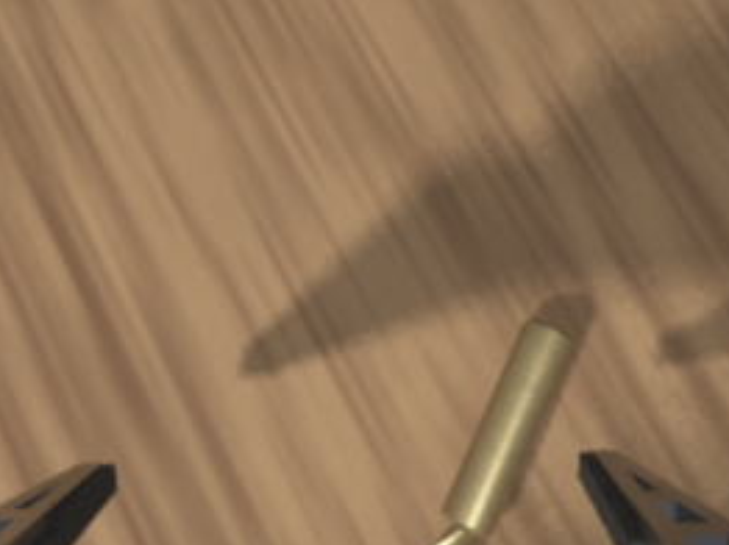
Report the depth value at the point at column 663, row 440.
Approximately 6.1 in

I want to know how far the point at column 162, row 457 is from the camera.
Approximately 6.3 in

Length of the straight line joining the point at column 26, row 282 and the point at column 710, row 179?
Approximately 6.3 in

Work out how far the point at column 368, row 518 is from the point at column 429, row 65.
Approximately 4.2 in

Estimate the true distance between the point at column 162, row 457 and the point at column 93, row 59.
Approximately 3.7 in

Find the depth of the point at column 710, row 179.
Approximately 6.5 in

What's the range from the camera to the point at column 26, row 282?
Approximately 6.6 in

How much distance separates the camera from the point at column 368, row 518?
Approximately 6.1 in

